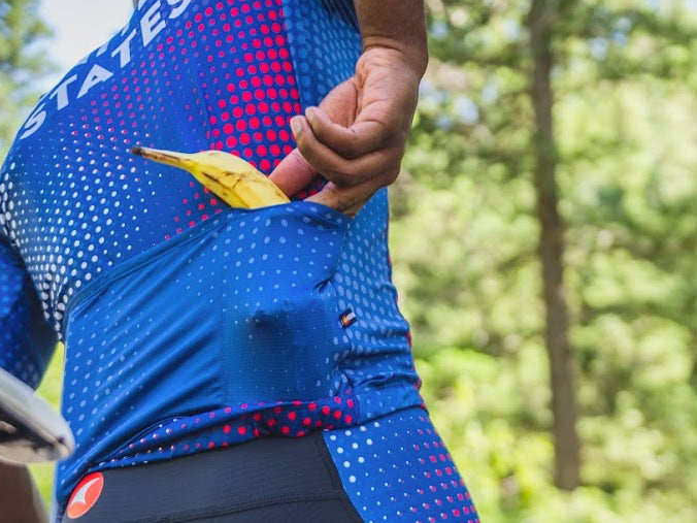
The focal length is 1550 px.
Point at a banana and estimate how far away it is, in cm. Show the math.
Position in the image: (223, 175)
Endpoints: (134, 146), (289, 200)
Span in the image = sqrt((289 - 134)^2 + (200 - 146)^2) = 164 px
Real span: about 12.0 cm
Depth = focal length * real span / span in the image = 1550 * 12.0 / 164 = 113.4 cm
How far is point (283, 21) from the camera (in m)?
1.21
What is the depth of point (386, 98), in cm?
115.9
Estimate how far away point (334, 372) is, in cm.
110.7
